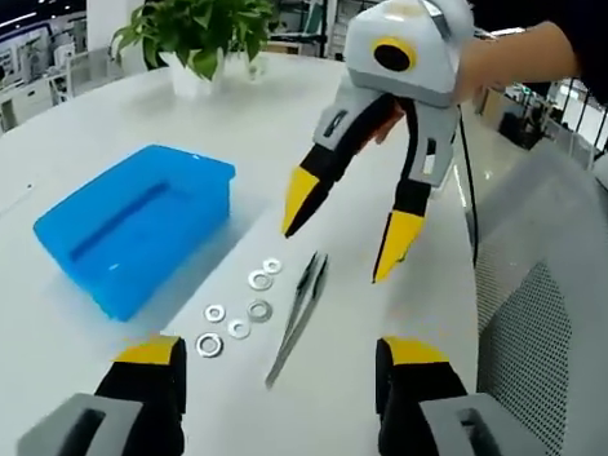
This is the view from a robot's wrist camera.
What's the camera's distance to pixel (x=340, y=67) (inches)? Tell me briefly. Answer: Relative to the camera, pixel (x=340, y=67) sits at a depth of 47.8 inches.
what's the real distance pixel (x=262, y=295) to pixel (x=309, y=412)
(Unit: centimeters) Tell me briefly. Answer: As the crow flies, pixel (x=262, y=295) to pixel (x=309, y=412) is 9.6 centimeters.
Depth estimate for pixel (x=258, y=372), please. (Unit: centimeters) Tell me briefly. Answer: In this image, the depth of pixel (x=258, y=372) is roughly 15.5 centimeters.
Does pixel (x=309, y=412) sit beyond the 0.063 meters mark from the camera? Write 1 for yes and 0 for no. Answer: 1
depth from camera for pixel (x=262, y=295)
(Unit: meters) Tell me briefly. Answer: Pixel (x=262, y=295) appears at a camera distance of 0.203 meters.
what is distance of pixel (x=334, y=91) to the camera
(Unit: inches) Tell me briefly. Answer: From where the picture was taken, pixel (x=334, y=91) is about 29.2 inches away.
